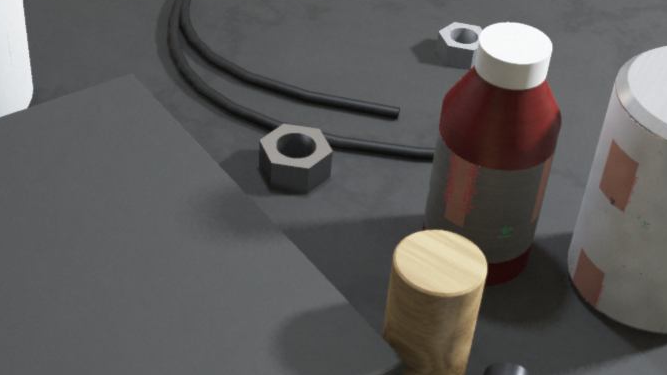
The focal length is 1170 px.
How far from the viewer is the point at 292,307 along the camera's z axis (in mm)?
469

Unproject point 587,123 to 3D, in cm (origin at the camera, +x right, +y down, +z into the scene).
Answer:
(13.9, -3.5, 64.3)

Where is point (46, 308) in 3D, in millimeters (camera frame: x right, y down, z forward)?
(-113, 48, 460)

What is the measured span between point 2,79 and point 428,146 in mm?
220

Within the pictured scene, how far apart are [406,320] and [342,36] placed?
0.279m

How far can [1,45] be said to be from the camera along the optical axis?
22.35 inches

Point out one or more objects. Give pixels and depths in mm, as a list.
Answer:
- nut (295, 158): 602 mm
- bottle (496, 149): 490 mm

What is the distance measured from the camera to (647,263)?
19.63 inches

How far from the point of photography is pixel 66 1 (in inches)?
27.56

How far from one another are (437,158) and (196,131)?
0.152 meters

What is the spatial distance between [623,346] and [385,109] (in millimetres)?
186

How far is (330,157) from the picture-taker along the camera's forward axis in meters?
0.584

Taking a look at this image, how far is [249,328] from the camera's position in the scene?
45.9 cm

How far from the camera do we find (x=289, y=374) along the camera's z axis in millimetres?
443

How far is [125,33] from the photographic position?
67.9 centimetres
